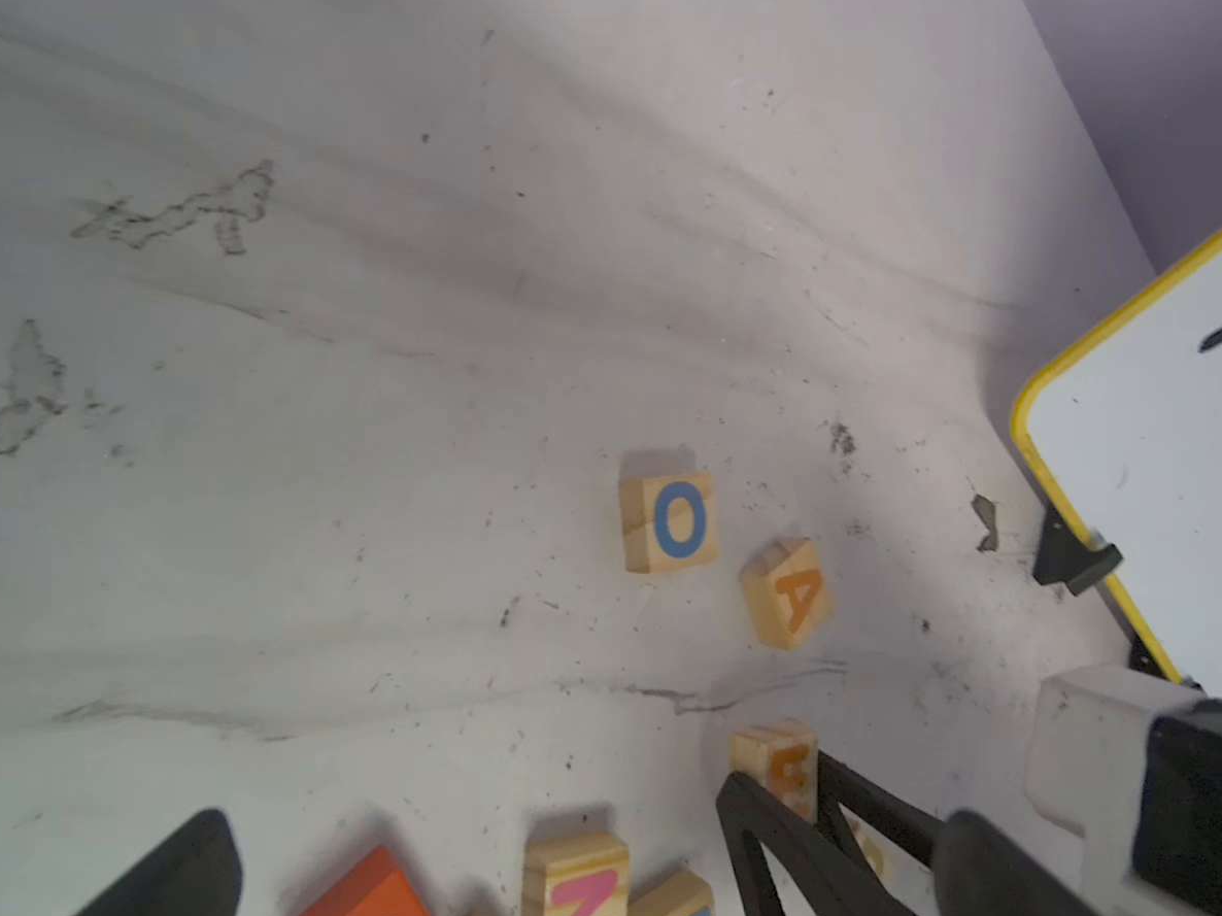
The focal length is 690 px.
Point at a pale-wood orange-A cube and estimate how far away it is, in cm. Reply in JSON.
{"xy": [787, 592], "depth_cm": 26.2}
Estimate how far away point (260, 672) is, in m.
0.176
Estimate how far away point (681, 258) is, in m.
0.260
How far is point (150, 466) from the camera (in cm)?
16.6
